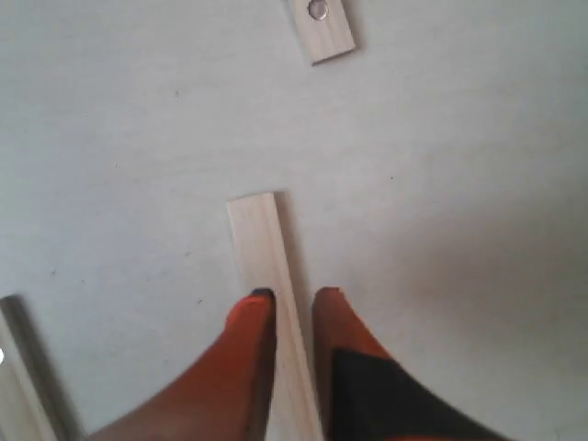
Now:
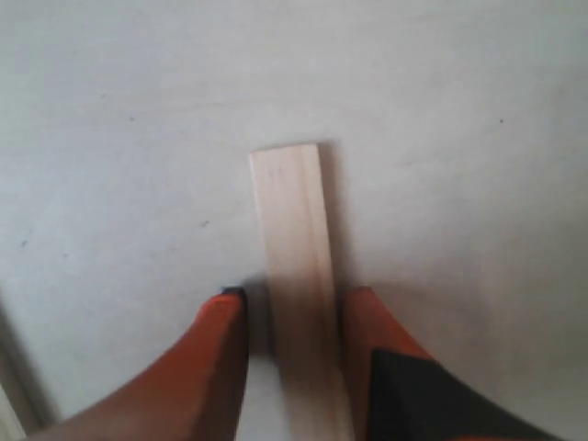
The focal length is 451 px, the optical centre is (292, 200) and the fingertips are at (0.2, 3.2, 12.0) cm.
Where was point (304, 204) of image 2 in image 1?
[267, 235]
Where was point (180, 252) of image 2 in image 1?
[170, 275]
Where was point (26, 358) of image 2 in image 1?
[49, 362]
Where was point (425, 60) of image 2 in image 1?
[339, 137]
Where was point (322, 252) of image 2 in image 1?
[280, 267]
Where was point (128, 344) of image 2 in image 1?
[130, 348]
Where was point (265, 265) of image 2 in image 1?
[243, 281]
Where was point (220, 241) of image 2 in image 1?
[201, 265]
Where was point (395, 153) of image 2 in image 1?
[324, 198]
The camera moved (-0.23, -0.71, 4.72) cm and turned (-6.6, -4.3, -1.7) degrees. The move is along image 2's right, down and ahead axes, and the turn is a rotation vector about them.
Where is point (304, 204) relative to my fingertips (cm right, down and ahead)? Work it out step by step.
Same point in image 1: (267, 235)
Lens distortion: small
With the camera's turn undone = (267, 235) rotated by (6.6, 4.3, 1.7) degrees = (301, 183)
Disparity in y = 183 − 204 = -21 px
Pixels from centre = 183 − 200 = -17 px
Depth = (focal length × move down − pixels from centre × move ahead) ÷ disparity = (451 × (-0.71) − (-17) × 4.72) ÷ (-21) = (-320.21 − (-80.24)) ÷ (-21) = -239.97 ÷ (-21) = 11.4 cm
Right of the camera = (x − centre x) × depth ÷ focal length = (304 − 292) × 11.4 ÷ 451 = 0.3 cm
Down from the camera = (y − centre y) × depth ÷ focal length = (204 − 200) × 11.4 ÷ 451 = 0.1 cm
Offset = (right, down, depth) − fingertips = (0.3, 0.1, 11.4) − (0.2, 3.2, 12.0) = (0.1, -3.1, -0.6) cm
Is that point where the fingertips would close? no
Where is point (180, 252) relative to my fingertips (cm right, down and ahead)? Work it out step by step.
Same point in image 1: (170, 275)
Lens distortion: small
With the camera's turn undone = (170, 275) rotated by (6.6, 4.3, 1.7) degrees = (206, 219)
Disparity in y = 219 − 252 = -33 px
Pixels from centre = 219 − 200 = 19 px
Depth = (focal length × move down − pixels from centre × move ahead) ÷ disparity = (451 × (-0.71) − 19 × 4.72) ÷ (-33) = (-320.21 − 89.68) ÷ (-33) = -409.89 ÷ (-33) = 12.4 cm
Right of the camera = (x − centre x) × depth ÷ focal length = (180 − 292) × 12.4 ÷ 451 = -3.1 cm
Down from the camera = (y − centre y) × depth ÷ focal length = (252 − 200) × 12.4 ÷ 451 = 1.4 cm
Offset = (right, down, depth) − fingertips = (-3.1, 1.4, 12.4) − (0.2, 3.2, 12.0) = (-3.3, -1.8, 0.4) cm
Is that point where the fingertips would close? maybe
